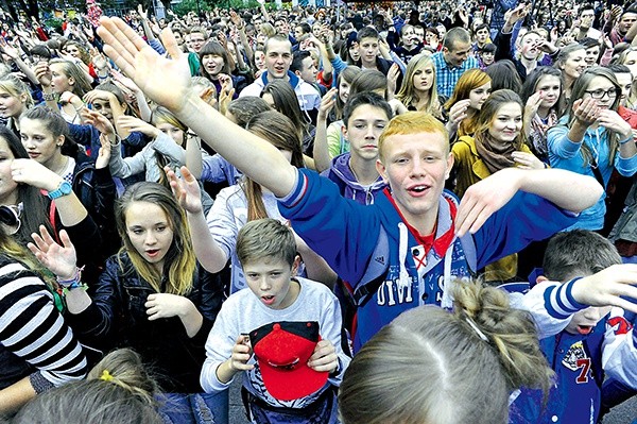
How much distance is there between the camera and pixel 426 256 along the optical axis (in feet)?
5.14

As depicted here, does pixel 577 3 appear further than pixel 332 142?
Yes

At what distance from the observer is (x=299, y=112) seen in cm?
384

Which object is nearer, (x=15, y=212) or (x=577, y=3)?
(x=15, y=212)

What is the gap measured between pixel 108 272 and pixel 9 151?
786 millimetres

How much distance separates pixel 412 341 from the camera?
1180 millimetres

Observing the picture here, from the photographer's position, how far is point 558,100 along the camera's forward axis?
4.21 meters

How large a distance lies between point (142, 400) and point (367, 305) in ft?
2.49

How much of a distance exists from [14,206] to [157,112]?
5.09ft

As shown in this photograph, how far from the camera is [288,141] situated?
2.62 m

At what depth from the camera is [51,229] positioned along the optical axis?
231cm

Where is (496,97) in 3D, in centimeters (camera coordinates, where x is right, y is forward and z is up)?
(115, 313, 74)

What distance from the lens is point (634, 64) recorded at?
4.61 meters

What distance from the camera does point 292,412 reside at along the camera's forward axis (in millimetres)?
1986

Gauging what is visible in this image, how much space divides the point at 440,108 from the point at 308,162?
171 cm

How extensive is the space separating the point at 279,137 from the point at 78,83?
139 inches

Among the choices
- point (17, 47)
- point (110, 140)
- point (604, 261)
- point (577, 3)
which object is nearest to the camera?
point (604, 261)

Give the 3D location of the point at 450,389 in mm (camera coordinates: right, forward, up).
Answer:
(301, 1102, -404)

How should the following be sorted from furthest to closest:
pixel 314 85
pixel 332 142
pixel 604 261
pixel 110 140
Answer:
pixel 314 85
pixel 332 142
pixel 110 140
pixel 604 261

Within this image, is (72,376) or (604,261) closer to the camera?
(72,376)

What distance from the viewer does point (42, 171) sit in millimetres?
2086

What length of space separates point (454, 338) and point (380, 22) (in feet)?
35.1

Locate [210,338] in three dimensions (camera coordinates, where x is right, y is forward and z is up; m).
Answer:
(-0.44, 1.97, -0.51)
